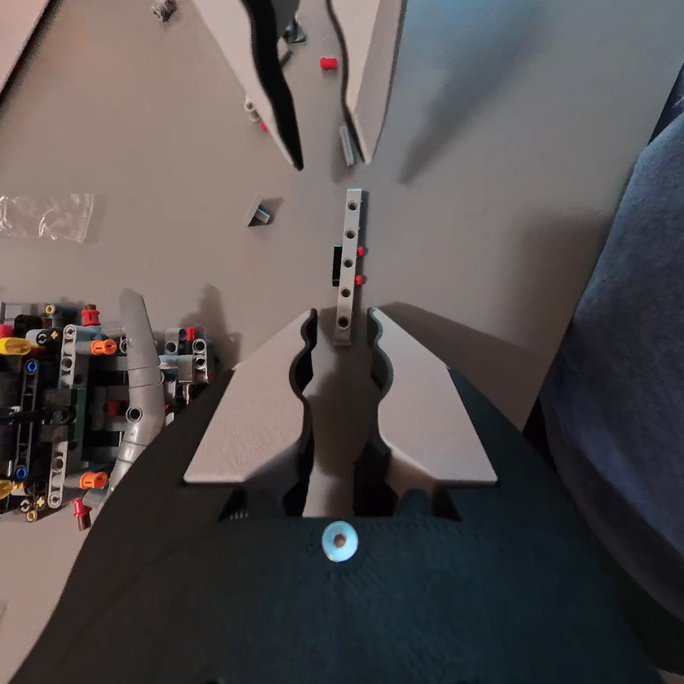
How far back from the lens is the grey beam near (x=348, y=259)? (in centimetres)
15.4 centimetres.
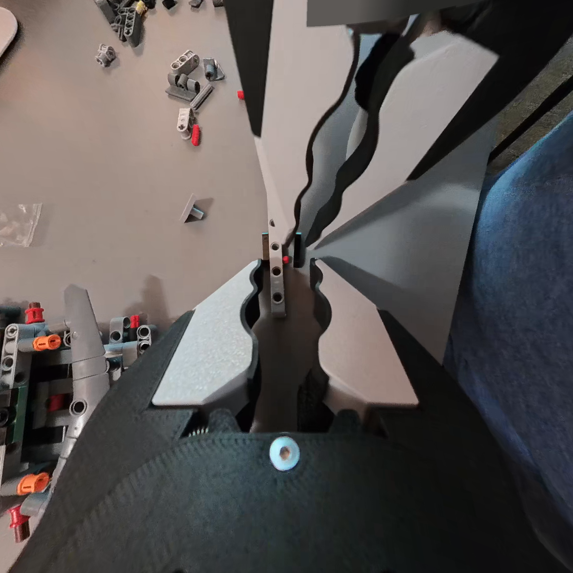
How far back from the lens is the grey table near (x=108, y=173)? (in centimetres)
17.5 centimetres.
